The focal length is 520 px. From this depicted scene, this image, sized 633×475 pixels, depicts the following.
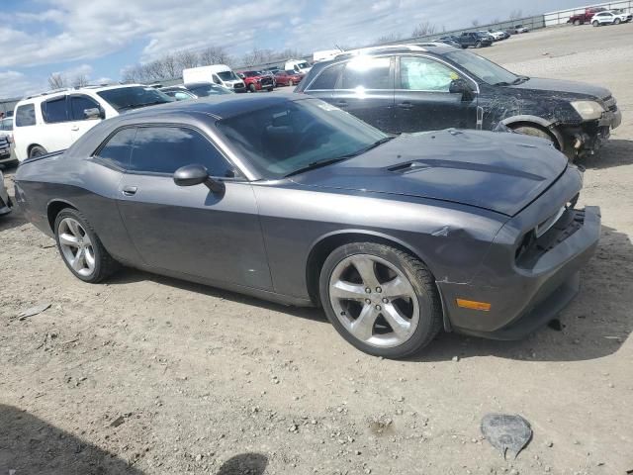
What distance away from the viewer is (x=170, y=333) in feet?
12.9

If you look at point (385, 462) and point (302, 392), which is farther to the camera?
point (302, 392)

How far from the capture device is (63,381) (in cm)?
354

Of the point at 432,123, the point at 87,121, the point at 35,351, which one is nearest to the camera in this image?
the point at 35,351

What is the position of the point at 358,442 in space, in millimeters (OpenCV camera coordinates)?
(209, 1019, 2604)

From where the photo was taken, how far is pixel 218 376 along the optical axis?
3.33 m

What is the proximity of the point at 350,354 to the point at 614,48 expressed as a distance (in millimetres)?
25487

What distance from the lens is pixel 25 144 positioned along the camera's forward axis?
11.2 metres

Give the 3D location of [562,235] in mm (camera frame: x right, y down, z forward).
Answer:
(1446, -15, 3084)

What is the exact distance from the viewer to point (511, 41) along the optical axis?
56219 mm

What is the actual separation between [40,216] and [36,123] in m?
6.93

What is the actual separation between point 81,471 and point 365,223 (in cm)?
198

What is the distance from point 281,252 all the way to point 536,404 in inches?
66.4

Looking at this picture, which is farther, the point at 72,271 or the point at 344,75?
the point at 344,75

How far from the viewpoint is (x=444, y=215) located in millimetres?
2738

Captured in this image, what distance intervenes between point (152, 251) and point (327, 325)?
1.54m

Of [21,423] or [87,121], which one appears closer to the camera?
[21,423]

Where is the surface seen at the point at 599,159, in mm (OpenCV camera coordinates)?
(3806, -1043, 7043)

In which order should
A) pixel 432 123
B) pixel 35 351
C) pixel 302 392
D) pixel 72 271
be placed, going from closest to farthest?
pixel 302 392 → pixel 35 351 → pixel 72 271 → pixel 432 123

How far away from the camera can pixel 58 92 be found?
422 inches

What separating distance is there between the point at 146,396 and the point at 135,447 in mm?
464

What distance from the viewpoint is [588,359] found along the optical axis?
294cm

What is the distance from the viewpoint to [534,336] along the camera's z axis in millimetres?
3211
